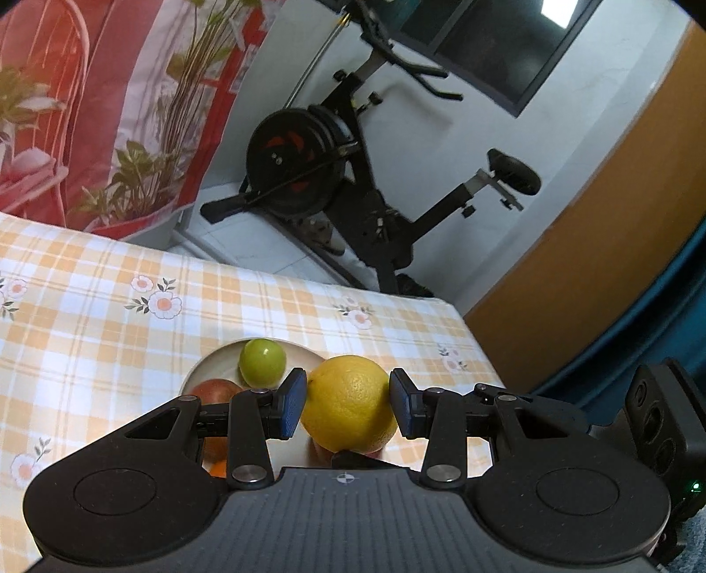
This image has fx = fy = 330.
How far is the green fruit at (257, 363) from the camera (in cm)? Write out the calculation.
Actual span ≈ 4.3 cm
Endpoints: (238, 363), (286, 363)
Span in the image = 286 - 238 = 48 px
Distance = focal length * actual span / span in the image = 330 * 4.3 / 48 = 29.6 cm
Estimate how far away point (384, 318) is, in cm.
50.8
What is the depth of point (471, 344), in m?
0.587
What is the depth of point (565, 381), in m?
0.781
